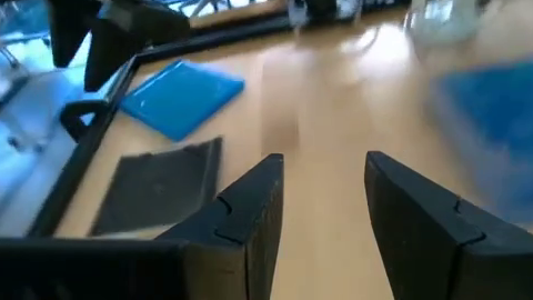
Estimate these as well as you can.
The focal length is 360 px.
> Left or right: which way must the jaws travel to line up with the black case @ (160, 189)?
left
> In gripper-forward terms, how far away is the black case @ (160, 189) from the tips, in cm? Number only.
26
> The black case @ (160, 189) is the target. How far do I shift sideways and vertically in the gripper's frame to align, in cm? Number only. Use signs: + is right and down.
(-15, 18)
